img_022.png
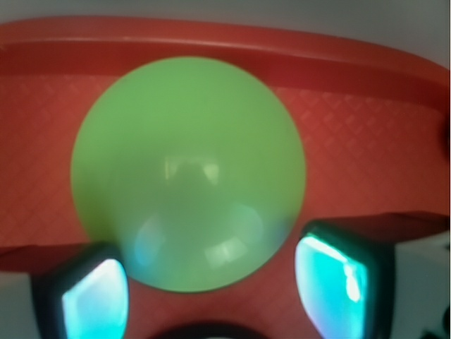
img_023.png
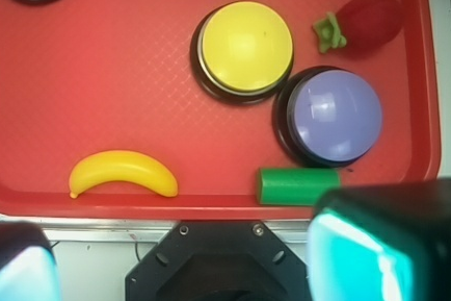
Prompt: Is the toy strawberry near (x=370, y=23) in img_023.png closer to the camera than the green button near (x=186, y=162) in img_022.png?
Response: no

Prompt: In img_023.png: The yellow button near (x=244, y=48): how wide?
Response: 7.0 cm

